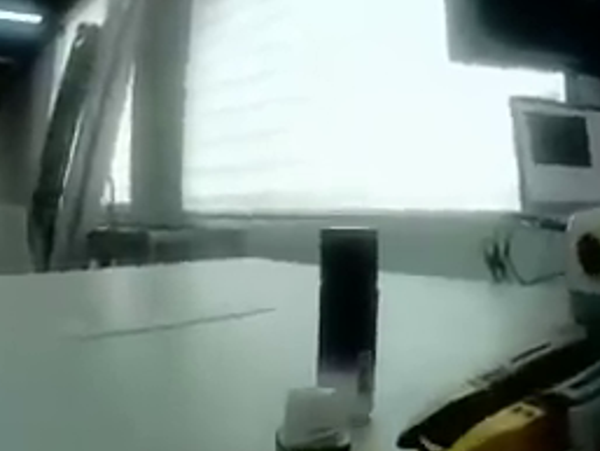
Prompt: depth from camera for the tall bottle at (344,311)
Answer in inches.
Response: 11.7 in

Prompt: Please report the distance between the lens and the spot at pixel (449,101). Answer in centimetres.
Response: 138.4 cm

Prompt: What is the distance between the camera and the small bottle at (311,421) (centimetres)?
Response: 15.6 cm

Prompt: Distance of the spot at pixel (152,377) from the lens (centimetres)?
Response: 39.8 cm

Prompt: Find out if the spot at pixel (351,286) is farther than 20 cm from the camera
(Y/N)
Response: Y

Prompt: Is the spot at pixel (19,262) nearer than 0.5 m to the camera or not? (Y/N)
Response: N

